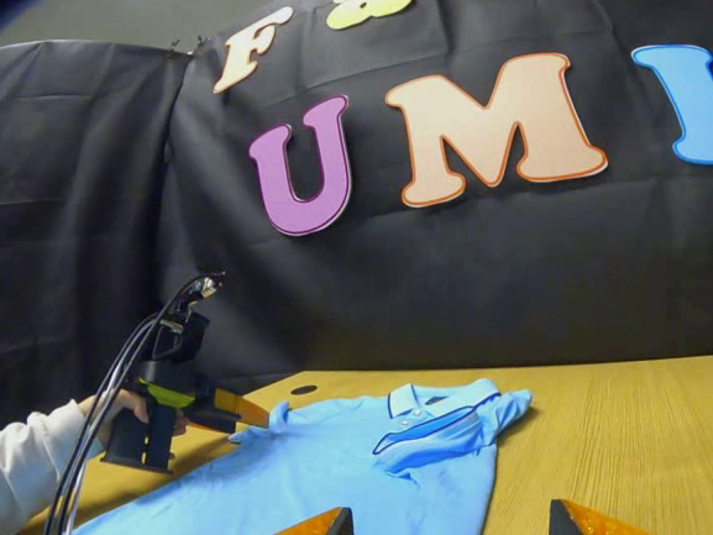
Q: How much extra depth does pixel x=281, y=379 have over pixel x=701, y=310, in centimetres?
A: About 48.7 cm
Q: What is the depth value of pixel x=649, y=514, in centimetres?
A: About 16.0 cm
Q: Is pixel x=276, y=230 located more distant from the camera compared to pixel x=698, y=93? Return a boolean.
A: True
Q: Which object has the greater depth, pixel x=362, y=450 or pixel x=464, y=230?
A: Pixel x=464, y=230
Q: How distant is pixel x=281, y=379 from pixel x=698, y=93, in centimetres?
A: About 111.0 cm
